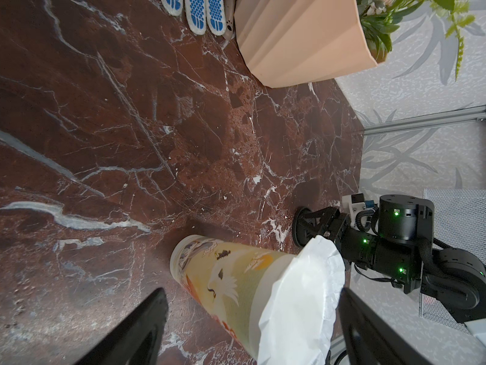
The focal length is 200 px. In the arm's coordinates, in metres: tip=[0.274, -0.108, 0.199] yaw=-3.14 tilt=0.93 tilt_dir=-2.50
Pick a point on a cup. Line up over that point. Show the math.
Cup: pixel (230, 274)
Spot straight below the gripper: (126, 236)
Error right in the image ≈ 0.046 m
Error up in the image ≈ -0.021 m
Image right, in the arm's axes = (cos(yaw), sin(yaw)) = (cos(-3.14), sin(-3.14)) = (-1.000, -0.002)
Image up, in the arm's axes = (-sin(yaw), cos(yaw)) = (0.002, -1.000)
Move = error right × image right + error up × image up = 0.046 × (-1.000, -0.002) + (-0.021) × (0.002, -1.000) = (-0.046, 0.021) m
Goal = tip + move = (0.274, -0.108) + (-0.046, 0.021) = (0.228, -0.087) m
Length of the move = √((-0.046)² + 0.021²) = 0.051 m
Lined up before moving (within 0.02 m)? 0.051 ≥ 0.02, so no
